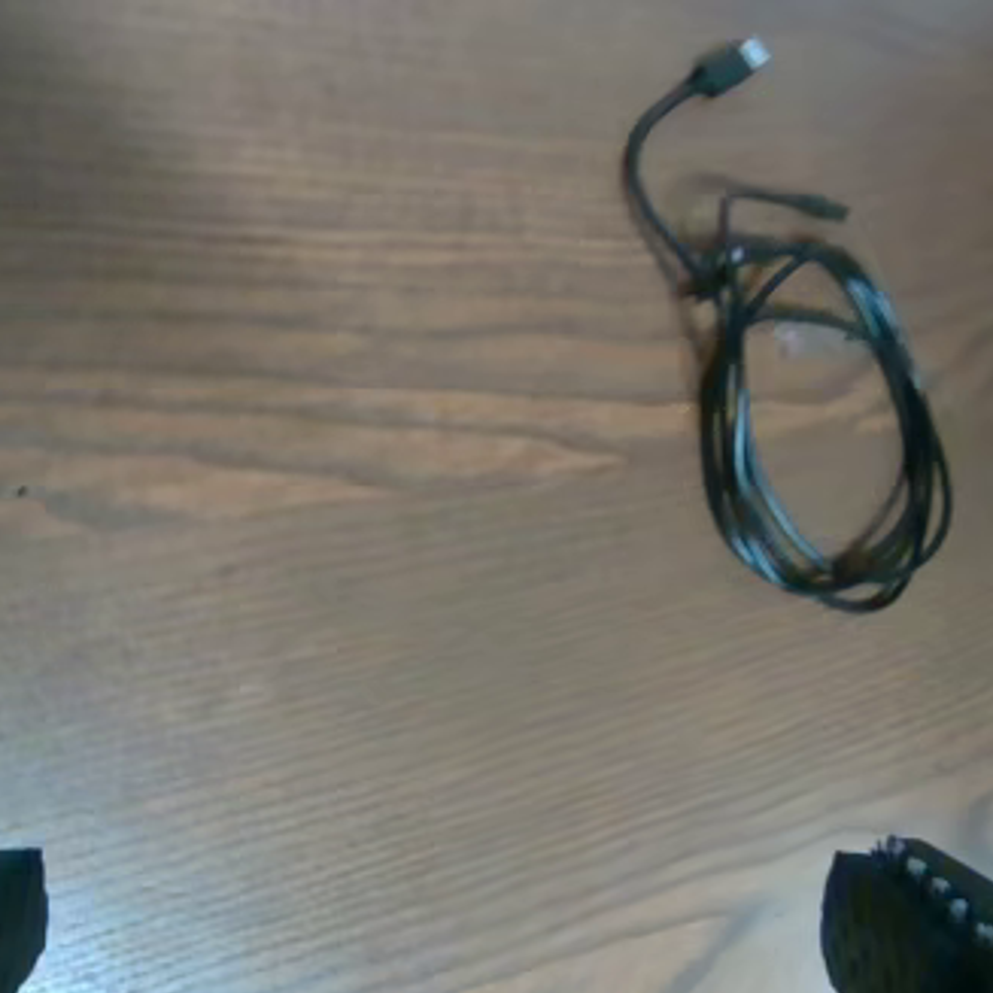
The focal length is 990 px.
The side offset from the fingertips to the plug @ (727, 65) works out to thirteen centimetres right.
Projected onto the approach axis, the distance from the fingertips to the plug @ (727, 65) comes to forty-one centimetres.
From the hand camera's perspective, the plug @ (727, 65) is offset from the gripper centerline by seven centimetres up.
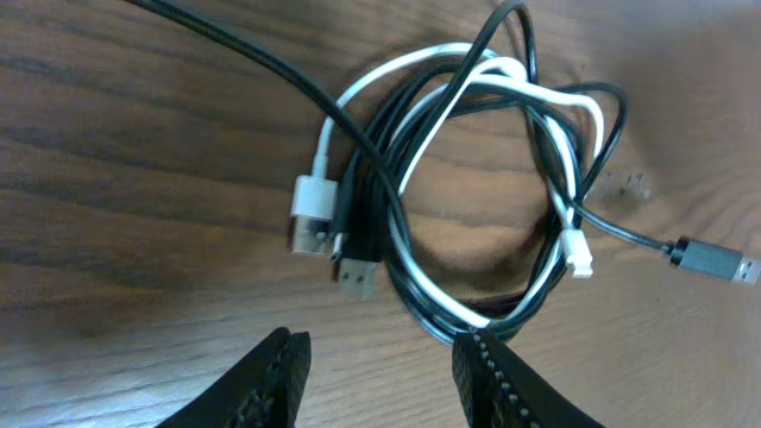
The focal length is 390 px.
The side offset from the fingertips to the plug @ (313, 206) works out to two centimetres left.
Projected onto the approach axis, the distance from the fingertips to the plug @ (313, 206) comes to five centimetres.
